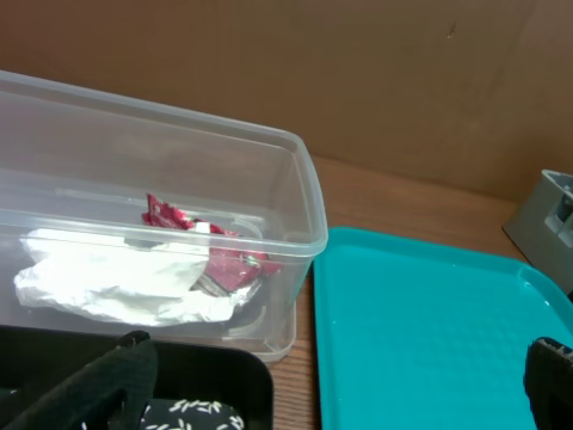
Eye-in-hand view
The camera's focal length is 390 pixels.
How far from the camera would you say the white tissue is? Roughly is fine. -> 25 centimetres
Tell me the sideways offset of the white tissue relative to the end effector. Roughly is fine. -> 15 centimetres to the left
